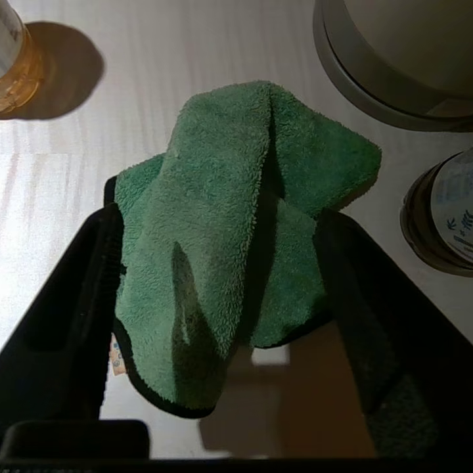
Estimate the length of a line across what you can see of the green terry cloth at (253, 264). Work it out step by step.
Real size ≈ 14.1 cm
Edge pixels: (148, 161), (316, 326)
Size in pixels = √((316 − 148)² + (326 − 161)²) = 235 px
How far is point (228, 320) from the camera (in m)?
0.186
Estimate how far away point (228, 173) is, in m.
0.187
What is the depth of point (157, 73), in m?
0.291
